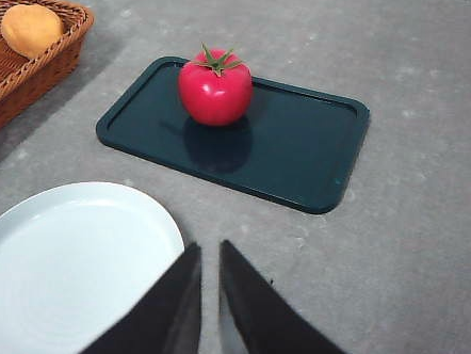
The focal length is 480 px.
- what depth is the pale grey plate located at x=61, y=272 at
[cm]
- 40.0 centimeters
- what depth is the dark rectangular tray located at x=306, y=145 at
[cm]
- 49.1 centimeters
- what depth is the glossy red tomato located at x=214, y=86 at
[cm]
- 47.2 centimeters
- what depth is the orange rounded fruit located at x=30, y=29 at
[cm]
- 56.0 centimeters
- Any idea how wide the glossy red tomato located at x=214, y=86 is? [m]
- 0.078 meters
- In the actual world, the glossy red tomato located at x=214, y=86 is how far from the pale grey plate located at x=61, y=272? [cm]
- 21.9 centimeters
